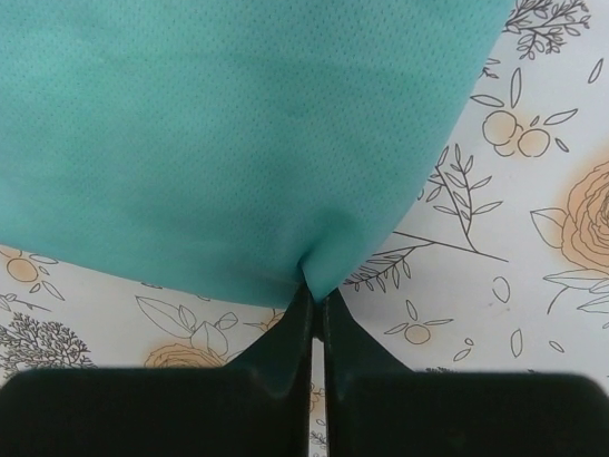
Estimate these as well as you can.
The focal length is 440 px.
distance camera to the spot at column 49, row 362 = 0.195 m
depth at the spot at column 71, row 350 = 0.189 m
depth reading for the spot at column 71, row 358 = 0.192 m
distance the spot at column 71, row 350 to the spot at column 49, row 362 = 0.016 m
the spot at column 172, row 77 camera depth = 0.112 m
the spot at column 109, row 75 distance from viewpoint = 0.114 m
